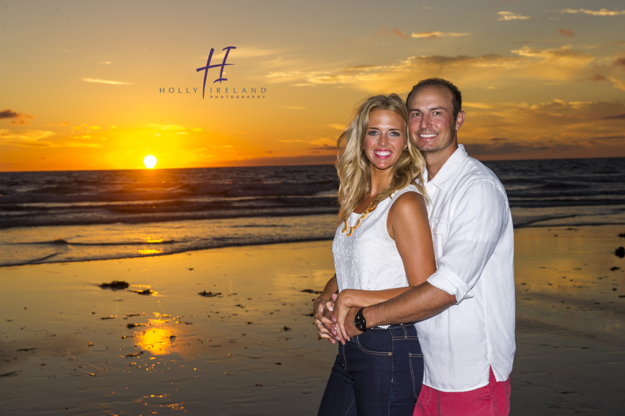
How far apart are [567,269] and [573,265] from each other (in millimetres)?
470

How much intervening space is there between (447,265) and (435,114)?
925 mm

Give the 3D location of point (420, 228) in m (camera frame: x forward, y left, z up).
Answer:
(2.46, -0.50, -0.10)

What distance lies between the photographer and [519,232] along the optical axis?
14.7m

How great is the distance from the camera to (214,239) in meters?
14.7

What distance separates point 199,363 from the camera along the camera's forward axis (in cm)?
551

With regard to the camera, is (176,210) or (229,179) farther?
(229,179)

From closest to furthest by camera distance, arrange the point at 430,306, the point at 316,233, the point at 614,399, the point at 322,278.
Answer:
the point at 430,306 → the point at 614,399 → the point at 322,278 → the point at 316,233

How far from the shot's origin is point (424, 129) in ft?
9.17

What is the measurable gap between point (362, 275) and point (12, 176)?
80796mm

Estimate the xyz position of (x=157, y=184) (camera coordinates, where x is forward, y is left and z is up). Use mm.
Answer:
(49750, 14436, 2216)

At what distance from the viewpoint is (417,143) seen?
2848 mm

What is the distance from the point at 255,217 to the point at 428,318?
1852cm

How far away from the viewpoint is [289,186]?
42594 mm

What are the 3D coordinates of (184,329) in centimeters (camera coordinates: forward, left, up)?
(659, 158, -151)

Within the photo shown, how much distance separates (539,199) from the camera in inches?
1051

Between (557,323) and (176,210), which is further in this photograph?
(176,210)

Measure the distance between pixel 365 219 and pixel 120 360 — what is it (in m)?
4.02

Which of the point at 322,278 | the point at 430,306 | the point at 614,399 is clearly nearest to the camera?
the point at 430,306

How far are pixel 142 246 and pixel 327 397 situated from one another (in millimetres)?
11803

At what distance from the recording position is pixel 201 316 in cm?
709

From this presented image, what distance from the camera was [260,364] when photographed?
216 inches

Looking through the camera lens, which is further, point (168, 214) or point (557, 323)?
point (168, 214)
